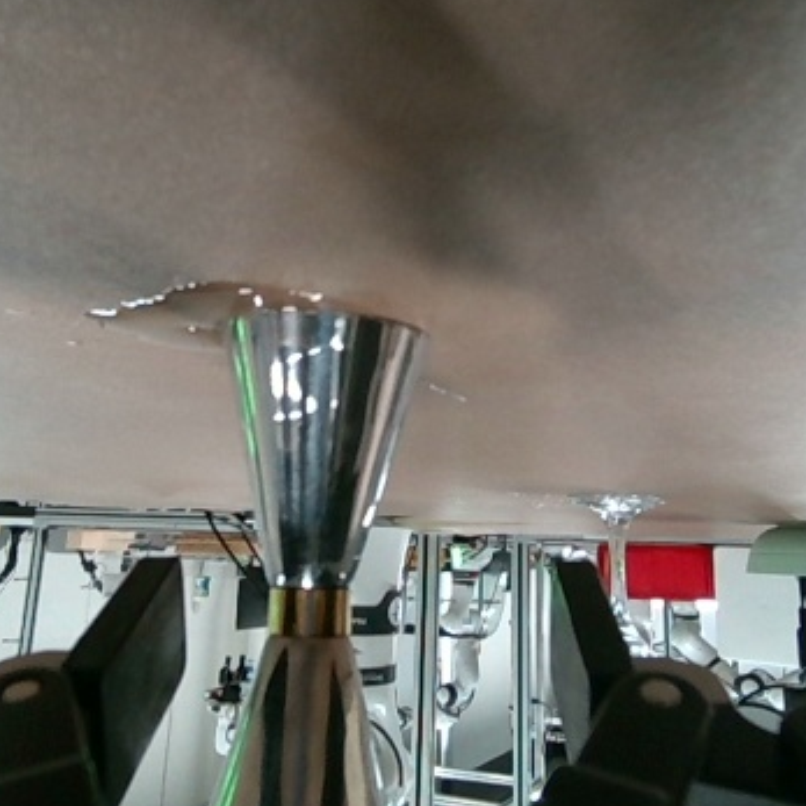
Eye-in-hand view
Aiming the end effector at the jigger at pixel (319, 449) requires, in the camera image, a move up.
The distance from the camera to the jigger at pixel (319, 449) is 16.4 cm.
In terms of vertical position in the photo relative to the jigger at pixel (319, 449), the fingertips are further down.
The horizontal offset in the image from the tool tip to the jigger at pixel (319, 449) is 0.8 cm to the left.
